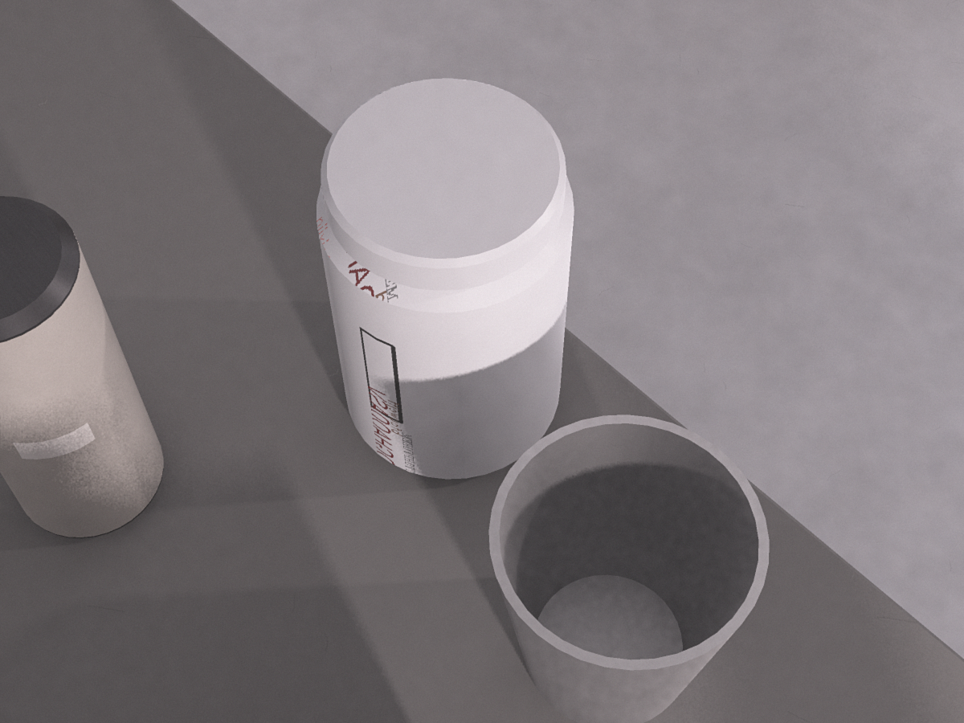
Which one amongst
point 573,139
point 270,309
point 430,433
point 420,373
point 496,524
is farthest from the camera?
point 573,139

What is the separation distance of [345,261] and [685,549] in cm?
14.4

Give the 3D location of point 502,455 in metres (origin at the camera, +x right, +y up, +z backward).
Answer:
(0.007, -0.034, -0.507)

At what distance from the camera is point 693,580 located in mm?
465

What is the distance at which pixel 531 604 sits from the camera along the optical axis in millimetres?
473

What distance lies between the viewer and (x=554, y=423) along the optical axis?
0.53 metres

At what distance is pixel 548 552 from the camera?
1.537ft

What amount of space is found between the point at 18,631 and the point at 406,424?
15.1cm

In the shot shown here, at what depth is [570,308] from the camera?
1.33 m

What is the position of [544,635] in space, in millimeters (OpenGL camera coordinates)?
(17, -76, -394)

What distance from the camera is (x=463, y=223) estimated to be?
416 mm

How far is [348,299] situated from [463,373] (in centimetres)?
4.4

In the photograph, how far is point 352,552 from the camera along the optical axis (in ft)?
1.66

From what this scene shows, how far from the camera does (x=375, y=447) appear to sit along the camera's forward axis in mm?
516

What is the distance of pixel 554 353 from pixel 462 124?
0.295 ft

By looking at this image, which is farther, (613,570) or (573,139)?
(573,139)

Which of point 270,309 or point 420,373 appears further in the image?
point 270,309
